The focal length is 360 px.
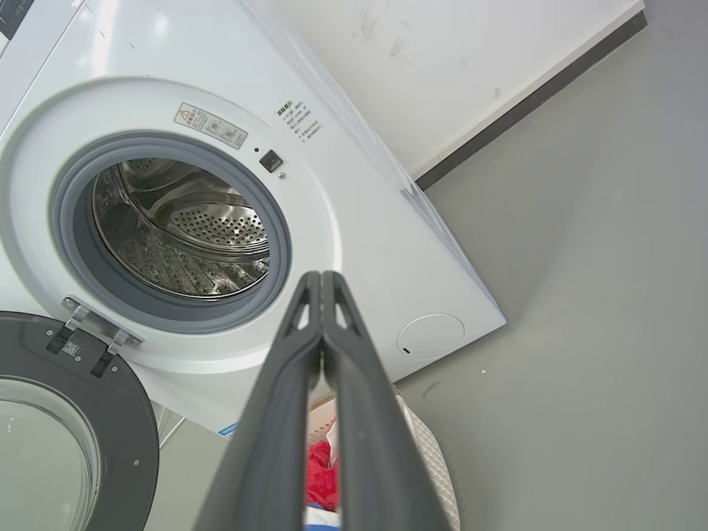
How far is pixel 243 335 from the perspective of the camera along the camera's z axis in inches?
24.00

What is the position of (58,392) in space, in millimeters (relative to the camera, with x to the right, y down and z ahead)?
(-429, 186, 480)

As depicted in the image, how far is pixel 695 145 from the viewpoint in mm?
646

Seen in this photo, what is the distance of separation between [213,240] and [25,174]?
495 millimetres

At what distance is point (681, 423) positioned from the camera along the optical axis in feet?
1.434

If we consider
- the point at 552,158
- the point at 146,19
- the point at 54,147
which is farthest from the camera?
the point at 552,158

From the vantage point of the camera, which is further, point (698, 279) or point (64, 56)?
point (698, 279)

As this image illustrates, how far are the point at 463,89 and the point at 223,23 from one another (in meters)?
0.784

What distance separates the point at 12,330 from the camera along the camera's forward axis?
1.515 feet

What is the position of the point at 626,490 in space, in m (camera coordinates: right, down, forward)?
(0.307, 0.255, 0.429)

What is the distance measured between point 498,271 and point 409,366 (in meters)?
0.265

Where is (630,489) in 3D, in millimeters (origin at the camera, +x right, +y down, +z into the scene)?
(310, 252, 428)

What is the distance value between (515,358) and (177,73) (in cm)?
62.2

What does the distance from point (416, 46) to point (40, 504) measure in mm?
1143

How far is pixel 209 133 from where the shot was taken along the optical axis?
1.370 feet

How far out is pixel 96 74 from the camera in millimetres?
355

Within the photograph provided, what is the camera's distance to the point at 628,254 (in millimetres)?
607

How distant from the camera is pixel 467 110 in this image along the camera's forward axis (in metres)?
1.003

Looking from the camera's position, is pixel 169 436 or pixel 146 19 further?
pixel 169 436

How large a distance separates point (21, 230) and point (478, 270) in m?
0.802

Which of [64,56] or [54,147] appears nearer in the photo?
[64,56]

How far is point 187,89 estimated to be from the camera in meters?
0.381

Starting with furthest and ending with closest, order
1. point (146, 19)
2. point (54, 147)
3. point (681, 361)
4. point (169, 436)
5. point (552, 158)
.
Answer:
point (169, 436) → point (552, 158) → point (681, 361) → point (54, 147) → point (146, 19)
